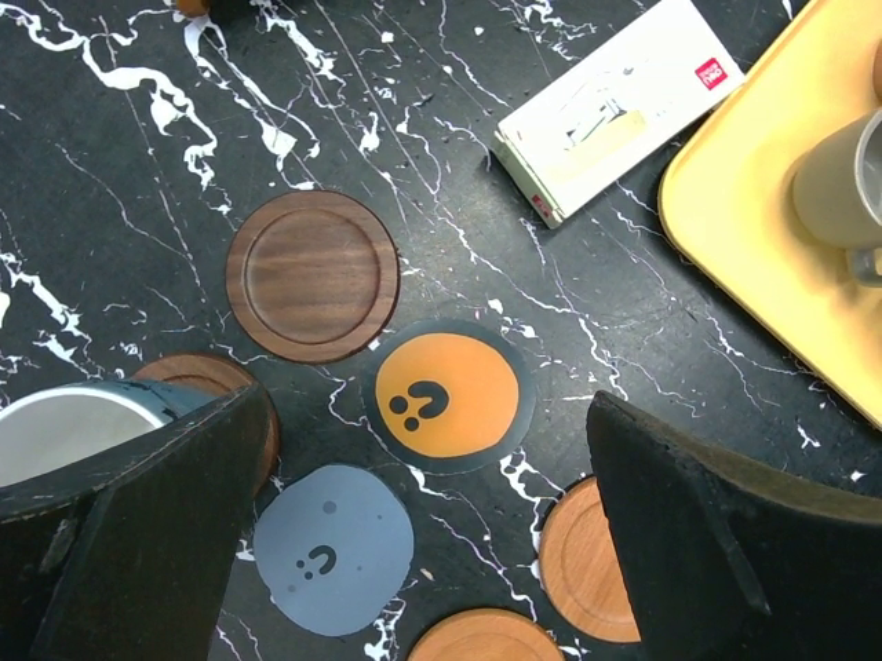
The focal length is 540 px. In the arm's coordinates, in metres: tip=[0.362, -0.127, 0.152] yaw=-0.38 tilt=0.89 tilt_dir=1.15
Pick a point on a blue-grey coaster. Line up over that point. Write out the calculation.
Blue-grey coaster: pixel (335, 536)
Spot straight below the gripper: (416, 375)
Gap right in the picture ≈ -0.043 m
Gap up in the picture ≈ -0.085 m
Picture right, in the arm's axes = (cos(yaw), sin(yaw)) = (cos(-0.38), sin(-0.38)) = (0.929, -0.371)
Picture up, in the arm's axes = (-sin(yaw), cos(yaw)) = (0.371, 0.929)
Move = gap right · picture right + gap up · picture up = -0.043 · (0.929, -0.371) + (-0.085) · (0.371, 0.929) = (-0.071, -0.063) m
Goal = tip + move = (0.362, -0.127) + (-0.071, -0.063) = (0.291, -0.190) m
Length of the move = √((-0.071)² + (-0.063)²) = 0.095 m
Lined up already (within 0.02 m)? 0.095 ≥ 0.02, so no
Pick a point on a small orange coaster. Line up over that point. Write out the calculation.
Small orange coaster: pixel (580, 570)
Spot straight below the gripper: (416, 375)
Gap right in the picture ≈ 0.086 m
Gap up in the picture ≈ -0.102 m
Picture right, in the arm's axes = (cos(yaw), sin(yaw)) = (cos(-0.38), sin(-0.38)) = (0.929, -0.371)
Picture up, in the arm's axes = (-sin(yaw), cos(yaw)) = (0.371, 0.929)
Move = gap right · picture right + gap up · picture up = 0.086 · (0.929, -0.371) + (-0.102) · (0.371, 0.929) = (0.042, -0.127) m
Goal = tip + move = (0.362, -0.127) + (0.042, -0.127) = (0.404, -0.254) m
Length of the move = √(0.042² + (-0.127)²) = 0.134 m
Lined up already (within 0.02 m)? 0.134 ≥ 0.02, so no
